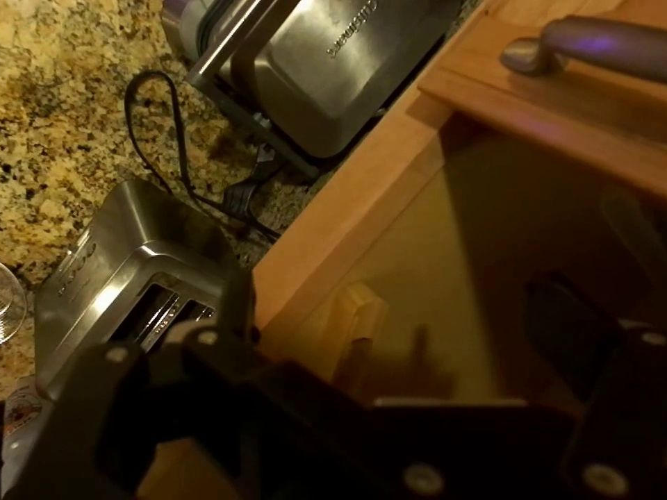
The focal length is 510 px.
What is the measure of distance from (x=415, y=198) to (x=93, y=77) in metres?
0.530

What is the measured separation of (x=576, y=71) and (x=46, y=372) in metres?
0.615

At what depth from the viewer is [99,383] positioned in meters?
0.096

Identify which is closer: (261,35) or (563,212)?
(563,212)

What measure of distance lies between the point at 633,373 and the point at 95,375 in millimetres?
104

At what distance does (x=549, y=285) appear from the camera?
0.499 ft

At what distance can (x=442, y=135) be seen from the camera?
25.2 centimetres

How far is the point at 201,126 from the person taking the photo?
2.351 feet

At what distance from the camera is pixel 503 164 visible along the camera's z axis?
28.3 cm

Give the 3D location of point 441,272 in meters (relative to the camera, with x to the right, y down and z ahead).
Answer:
(0.064, 0.013, 0.308)

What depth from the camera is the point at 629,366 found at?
0.106m

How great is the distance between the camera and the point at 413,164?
0.252m

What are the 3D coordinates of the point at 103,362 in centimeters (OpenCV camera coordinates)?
(-4.7, 2.3, 10.1)

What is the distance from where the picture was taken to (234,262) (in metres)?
0.686

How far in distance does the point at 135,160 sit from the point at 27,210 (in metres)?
0.157

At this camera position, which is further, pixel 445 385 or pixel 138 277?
pixel 138 277

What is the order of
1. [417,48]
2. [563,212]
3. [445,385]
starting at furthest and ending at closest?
[417,48] > [445,385] > [563,212]

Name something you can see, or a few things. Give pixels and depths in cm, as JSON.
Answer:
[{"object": "steel grill", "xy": [317, 77], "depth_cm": 59.7}]
